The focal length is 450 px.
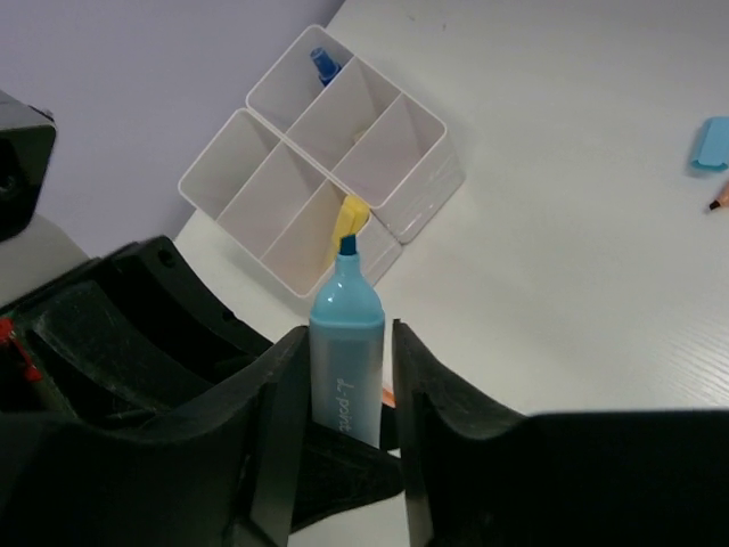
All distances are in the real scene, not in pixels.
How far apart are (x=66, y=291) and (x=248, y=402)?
79 mm

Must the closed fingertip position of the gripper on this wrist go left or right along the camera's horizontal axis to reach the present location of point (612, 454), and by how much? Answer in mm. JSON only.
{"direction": "right", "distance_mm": 23}

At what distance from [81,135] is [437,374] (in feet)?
1.786

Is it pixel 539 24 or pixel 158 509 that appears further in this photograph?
pixel 539 24

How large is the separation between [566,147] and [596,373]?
7.65 inches

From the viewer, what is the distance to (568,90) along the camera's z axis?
40.7 centimetres

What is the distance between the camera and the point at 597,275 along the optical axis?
1.119 ft

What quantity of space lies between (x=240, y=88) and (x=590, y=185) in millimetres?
452

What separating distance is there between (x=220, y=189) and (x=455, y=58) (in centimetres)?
28.5

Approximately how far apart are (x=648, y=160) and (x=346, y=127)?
25.6 centimetres

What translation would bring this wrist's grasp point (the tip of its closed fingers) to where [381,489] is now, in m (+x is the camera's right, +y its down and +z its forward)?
(0.010, 0.053, 0.003)

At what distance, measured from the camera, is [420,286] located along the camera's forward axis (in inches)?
15.97

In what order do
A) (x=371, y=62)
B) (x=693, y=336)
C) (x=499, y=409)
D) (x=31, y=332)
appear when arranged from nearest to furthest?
(x=499, y=409), (x=31, y=332), (x=693, y=336), (x=371, y=62)

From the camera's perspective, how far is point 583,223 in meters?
0.359

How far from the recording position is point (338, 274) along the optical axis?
0.137 m

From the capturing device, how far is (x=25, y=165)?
0.128 m

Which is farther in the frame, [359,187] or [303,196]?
[303,196]

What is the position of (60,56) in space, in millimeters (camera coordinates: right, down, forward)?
(-309, -223, 449)

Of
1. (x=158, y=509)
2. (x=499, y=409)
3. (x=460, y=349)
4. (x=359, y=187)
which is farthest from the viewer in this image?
(x=359, y=187)

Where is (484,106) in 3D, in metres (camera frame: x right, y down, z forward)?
(0.117, -0.169, 0.444)

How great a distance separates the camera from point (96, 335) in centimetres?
12.2

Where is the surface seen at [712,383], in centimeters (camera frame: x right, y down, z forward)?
(22.3, 6.9, 28.6)

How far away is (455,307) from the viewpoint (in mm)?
384

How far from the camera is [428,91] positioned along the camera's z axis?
1.584 feet

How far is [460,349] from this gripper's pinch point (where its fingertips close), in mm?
238

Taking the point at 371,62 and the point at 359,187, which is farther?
the point at 371,62

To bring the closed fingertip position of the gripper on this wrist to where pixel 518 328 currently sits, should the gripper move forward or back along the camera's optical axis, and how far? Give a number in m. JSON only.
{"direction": "forward", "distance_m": 0.204}
